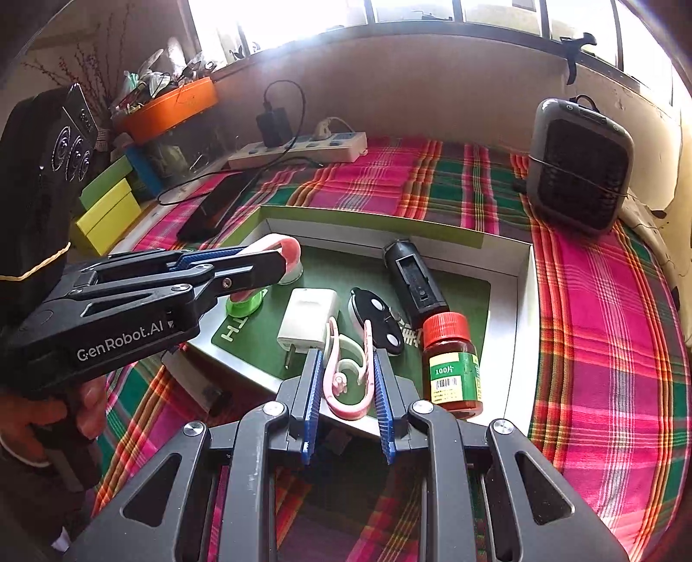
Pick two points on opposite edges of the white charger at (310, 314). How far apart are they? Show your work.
Physical size: about 4.4 cm
Edge pixels: (298, 352), (319, 289)
Apparent size = sqrt((319 - 298)^2 + (352 - 289)^2) = 66 px
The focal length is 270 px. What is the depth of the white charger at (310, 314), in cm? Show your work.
Distance from the camera = focal length * physical size / apparent size = 270 * 4.4 / 66 = 18.0 cm
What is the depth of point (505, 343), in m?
0.150
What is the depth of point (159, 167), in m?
0.458
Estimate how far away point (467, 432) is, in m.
0.067
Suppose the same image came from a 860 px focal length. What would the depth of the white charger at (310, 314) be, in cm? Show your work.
Distance from the camera = focal length * physical size / apparent size = 860 * 4.4 / 66 = 57.3 cm
